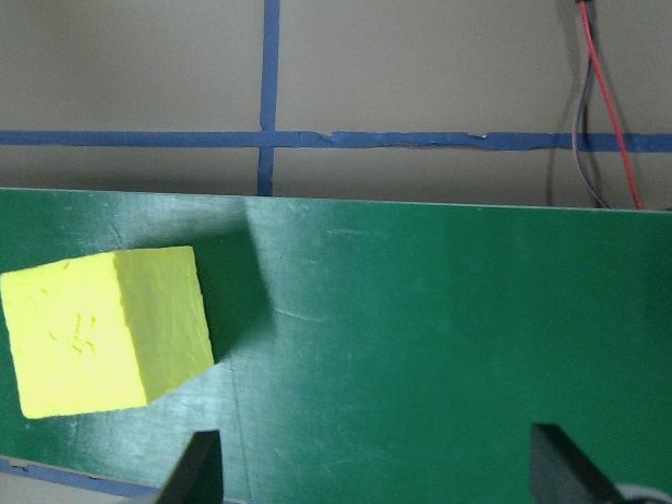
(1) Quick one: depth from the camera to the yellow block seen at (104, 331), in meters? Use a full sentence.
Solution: Relative to the camera, the yellow block seen at (104, 331) sits at a depth of 0.199 meters.
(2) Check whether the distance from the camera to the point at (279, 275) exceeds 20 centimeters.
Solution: yep
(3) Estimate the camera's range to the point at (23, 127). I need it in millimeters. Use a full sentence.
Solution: From the lens, the point at (23, 127) is about 354 millimeters away.
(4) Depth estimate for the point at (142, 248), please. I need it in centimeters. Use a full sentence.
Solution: The camera sees the point at (142, 248) at a depth of 25.5 centimeters.
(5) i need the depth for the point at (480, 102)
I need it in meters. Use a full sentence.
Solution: From where the picture was taken, the point at (480, 102) is about 0.284 meters away.
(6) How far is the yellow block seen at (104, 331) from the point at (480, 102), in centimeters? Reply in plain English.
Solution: Straight-line distance, the yellow block seen at (104, 331) to the point at (480, 102): 22.5 centimeters.
